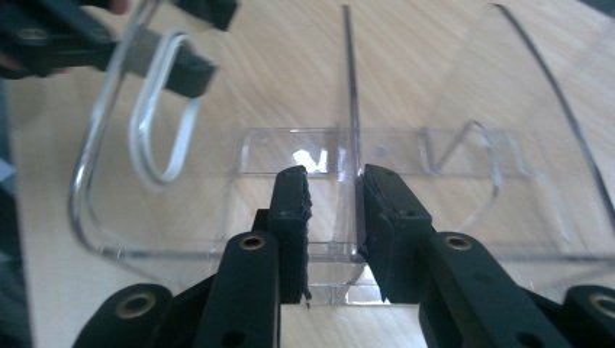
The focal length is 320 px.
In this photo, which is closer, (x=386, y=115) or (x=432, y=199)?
(x=432, y=199)

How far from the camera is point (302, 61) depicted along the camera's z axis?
0.323m

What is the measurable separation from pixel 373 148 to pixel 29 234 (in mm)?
273

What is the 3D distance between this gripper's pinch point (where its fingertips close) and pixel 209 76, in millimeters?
86

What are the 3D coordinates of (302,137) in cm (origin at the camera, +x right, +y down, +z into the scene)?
(-0.4, -3.1, 27.3)

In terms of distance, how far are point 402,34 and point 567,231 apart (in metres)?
0.242

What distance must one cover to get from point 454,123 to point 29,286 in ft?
1.144

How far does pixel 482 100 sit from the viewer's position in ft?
0.953

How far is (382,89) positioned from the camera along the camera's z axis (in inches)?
11.83

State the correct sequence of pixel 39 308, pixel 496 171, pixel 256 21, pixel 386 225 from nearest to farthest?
pixel 386 225, pixel 39 308, pixel 496 171, pixel 256 21

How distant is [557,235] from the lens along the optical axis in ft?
0.723

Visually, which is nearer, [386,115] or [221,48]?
[386,115]

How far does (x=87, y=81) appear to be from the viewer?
1.031 feet

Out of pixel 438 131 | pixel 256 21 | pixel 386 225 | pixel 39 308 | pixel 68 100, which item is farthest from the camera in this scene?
pixel 256 21

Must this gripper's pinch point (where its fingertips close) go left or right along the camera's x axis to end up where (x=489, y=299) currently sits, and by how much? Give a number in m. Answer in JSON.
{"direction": "right", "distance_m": 0.023}

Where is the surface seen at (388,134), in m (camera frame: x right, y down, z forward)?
(0.070, -0.034, 0.274)

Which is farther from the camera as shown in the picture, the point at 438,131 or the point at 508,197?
the point at 438,131

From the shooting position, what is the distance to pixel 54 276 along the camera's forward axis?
21.7 centimetres

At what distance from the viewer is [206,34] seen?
35.0 cm

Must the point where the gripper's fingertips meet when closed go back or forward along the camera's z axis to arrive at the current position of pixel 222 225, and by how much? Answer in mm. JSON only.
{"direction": "forward", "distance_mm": 120}

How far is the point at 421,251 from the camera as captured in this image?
74 millimetres

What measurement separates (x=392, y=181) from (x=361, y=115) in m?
0.201

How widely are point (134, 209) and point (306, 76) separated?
0.640 ft

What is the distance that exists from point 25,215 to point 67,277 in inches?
2.74

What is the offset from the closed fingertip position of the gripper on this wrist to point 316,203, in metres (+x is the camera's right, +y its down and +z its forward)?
(-0.001, 0.016, 0.128)

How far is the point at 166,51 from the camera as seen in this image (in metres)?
0.140

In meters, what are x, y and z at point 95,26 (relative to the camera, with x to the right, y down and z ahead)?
(-0.088, -0.061, 0.130)
